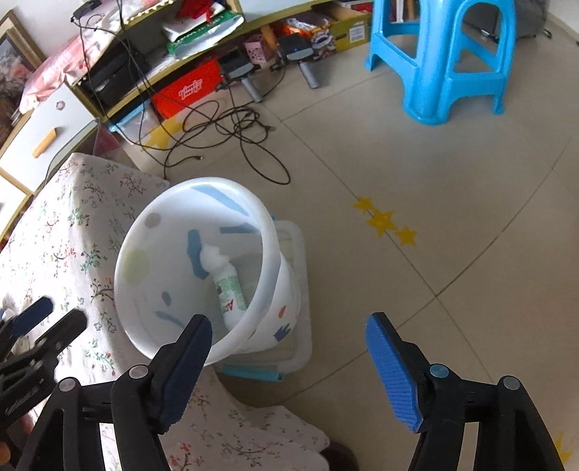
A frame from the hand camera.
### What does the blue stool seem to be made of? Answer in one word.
Plastic

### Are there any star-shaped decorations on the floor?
Yes, there are yellow stars on the floor.

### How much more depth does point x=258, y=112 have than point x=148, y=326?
41.7 cm, approximately.

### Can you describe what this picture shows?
A robot's grippers reach over a floral cloth and a tiled floor, with a white bucket holding a bottle, a blue stool, and tangled black cables nearby.

